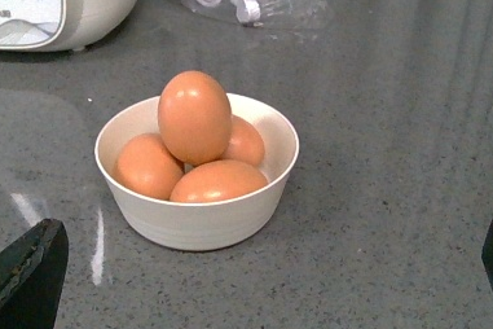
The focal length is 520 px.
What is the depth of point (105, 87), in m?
0.467
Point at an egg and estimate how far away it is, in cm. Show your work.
Position in the image: (194, 108)
Opposite edges: (194, 70), (194, 165)
Size in pixels = 165 - 70 = 95 px
True size ≈ 5.5 cm
Distance = focal length * true size / size in pixels = 520 * 5.5 / 95 = 30.1 cm
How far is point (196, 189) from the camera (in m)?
0.279
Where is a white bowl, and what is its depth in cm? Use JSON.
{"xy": [215, 224], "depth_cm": 27.3}
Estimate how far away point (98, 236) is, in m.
0.304
